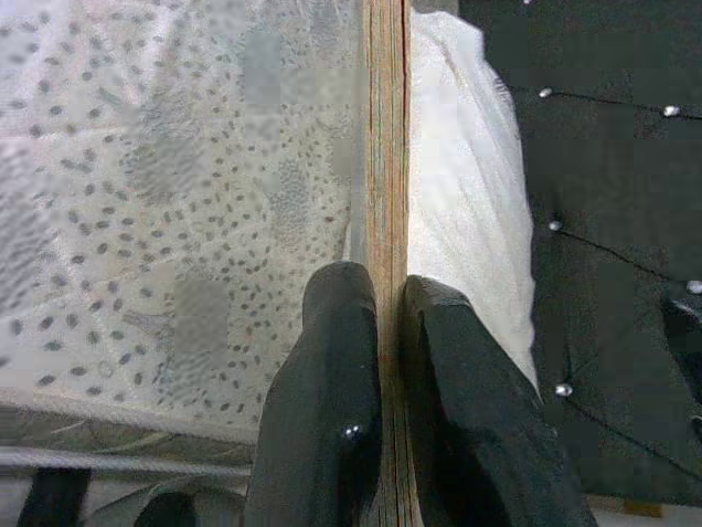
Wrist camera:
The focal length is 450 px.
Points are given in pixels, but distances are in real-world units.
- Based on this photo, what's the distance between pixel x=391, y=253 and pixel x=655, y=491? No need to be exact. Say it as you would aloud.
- six hundred seventy-two millimetres
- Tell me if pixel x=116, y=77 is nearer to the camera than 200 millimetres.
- no
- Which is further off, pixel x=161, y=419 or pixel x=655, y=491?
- pixel x=655, y=491
